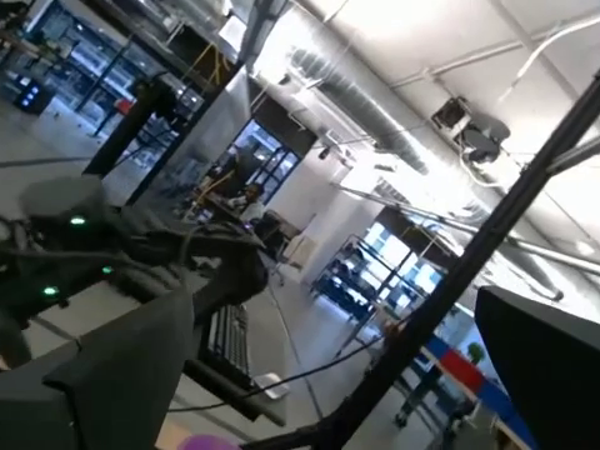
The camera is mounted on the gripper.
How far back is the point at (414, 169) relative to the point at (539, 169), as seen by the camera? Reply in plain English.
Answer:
Looks like 420.7 cm.
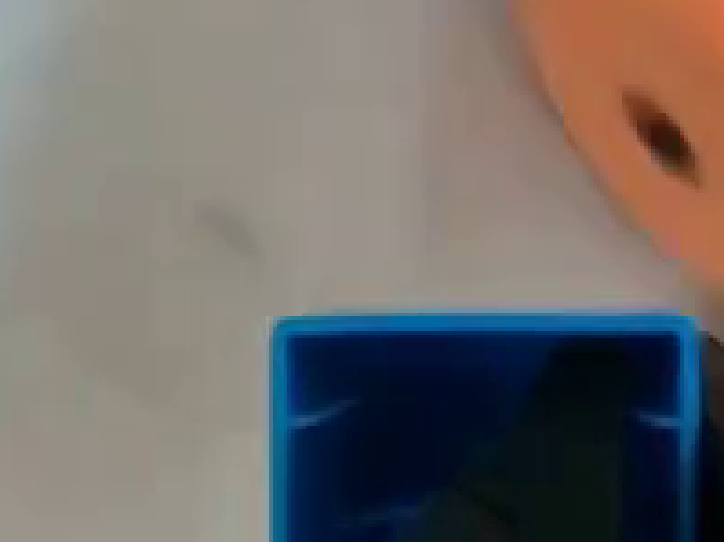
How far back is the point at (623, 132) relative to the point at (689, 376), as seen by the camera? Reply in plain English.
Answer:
Looks like 12.6 cm.
